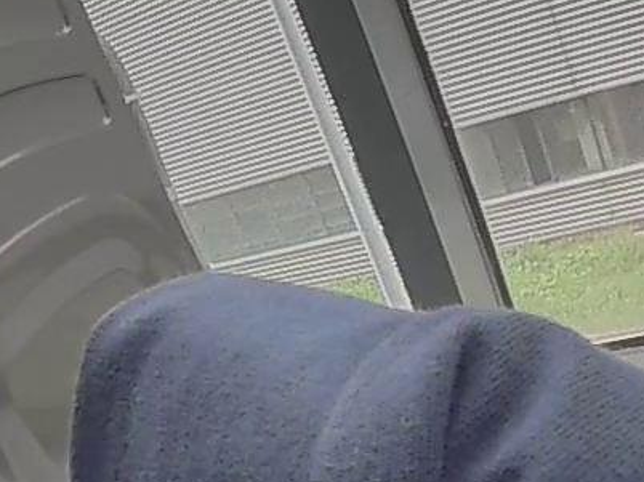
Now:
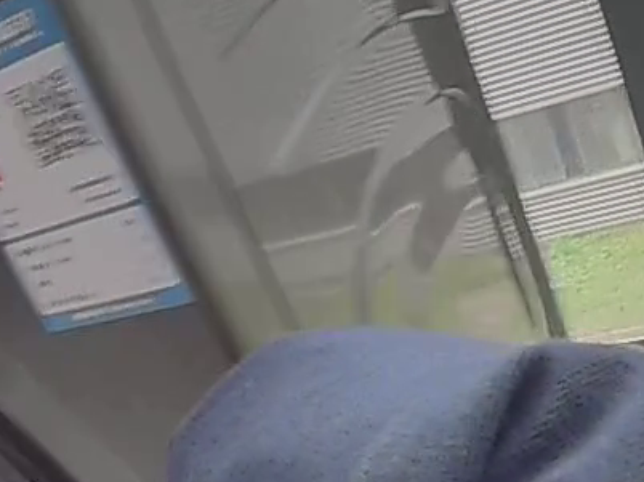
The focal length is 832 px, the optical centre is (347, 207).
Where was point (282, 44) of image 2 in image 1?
out of view
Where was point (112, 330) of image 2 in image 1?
out of view
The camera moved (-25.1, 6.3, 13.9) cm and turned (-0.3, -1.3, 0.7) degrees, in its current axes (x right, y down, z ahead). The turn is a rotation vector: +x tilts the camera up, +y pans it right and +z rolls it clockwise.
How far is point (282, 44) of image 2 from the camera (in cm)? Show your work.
In image 1: out of view, so can't triangulate
Depth ≈ 33.3 cm
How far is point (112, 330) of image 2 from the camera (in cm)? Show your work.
In image 1: out of view, so can't triangulate
Depth ≈ 27.9 cm
